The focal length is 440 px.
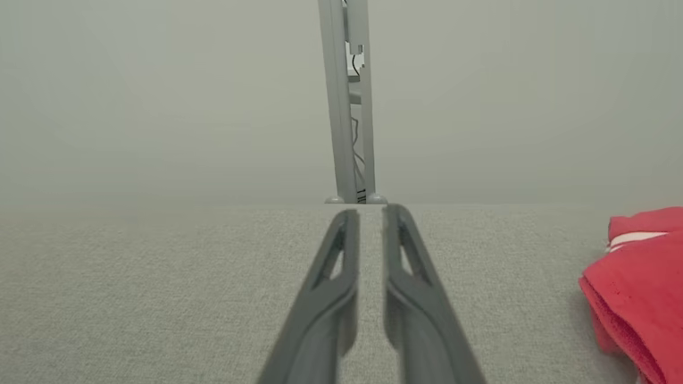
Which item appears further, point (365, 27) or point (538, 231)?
point (365, 27)

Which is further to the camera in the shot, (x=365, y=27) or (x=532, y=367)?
(x=365, y=27)

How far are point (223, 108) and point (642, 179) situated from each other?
0.690m

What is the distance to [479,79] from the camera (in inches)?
25.68

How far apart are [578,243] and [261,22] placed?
1.730 ft

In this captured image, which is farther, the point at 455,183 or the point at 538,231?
the point at 455,183

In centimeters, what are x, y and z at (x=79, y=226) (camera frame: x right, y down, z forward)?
(-28.8, 3.7, 50.3)

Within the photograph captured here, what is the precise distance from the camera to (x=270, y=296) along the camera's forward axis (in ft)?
1.135

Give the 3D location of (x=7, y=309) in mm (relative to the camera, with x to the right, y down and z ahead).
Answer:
(-263, 92, 365)

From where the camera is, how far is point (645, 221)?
0.317 metres

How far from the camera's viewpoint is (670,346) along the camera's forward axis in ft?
0.740

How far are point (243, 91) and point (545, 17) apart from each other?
476mm

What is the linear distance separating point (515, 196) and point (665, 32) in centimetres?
32.3

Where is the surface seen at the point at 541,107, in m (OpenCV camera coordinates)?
(0.310, -0.129, 0.657)

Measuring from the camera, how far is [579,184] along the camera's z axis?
70.5 centimetres

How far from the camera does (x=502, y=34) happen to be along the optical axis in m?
0.616

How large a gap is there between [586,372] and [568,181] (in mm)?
515

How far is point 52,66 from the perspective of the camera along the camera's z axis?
73.1cm

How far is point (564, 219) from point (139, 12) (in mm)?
662

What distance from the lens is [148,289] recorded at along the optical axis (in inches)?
14.50

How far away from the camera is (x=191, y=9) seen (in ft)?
2.171

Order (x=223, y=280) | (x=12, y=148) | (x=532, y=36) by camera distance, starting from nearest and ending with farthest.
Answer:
(x=223, y=280)
(x=532, y=36)
(x=12, y=148)

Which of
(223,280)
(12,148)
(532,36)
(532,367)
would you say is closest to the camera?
(532,367)
